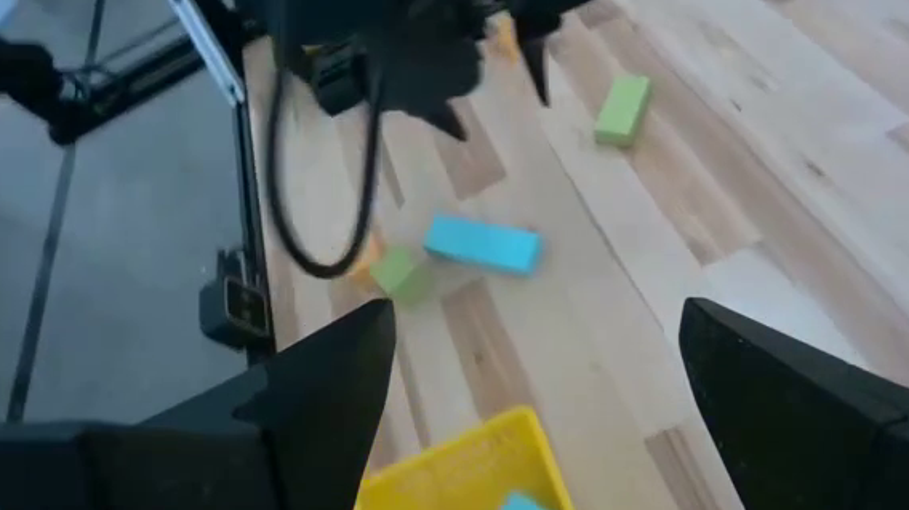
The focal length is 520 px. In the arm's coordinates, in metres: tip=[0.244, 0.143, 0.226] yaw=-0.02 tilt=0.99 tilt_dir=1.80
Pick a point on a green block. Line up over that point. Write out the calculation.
Green block: pixel (621, 112)
Going straight down, the gripper lands at: (660, 481)
Gap right in the image ~ 0.017 m (measured in the arm's xy plane; from this camera angle, the point appears left of the landing spot)
Gap up in the image ~ 0.267 m
Image right, in the arm's axes = (cos(yaw), sin(yaw)) = (cos(-0.02), sin(-0.02)) = (1.000, -0.020)
Image up, in the arm's axes = (-sin(yaw), cos(yaw)) = (0.020, 1.000)
Move = gap right * image right + gap up * image up = 0.017 * (1.000, -0.020) + 0.267 * (0.020, 1.000) = (0.022, 0.267) m
New position = tip + move = (0.244, 0.143) + (0.022, 0.267) = (0.266, 0.410) m
Distance to move = sqrt(0.022**2 + 0.267**2) = 0.268 m
Lined up before moving (within 0.02 m)? 0.268 >= 0.02, so no
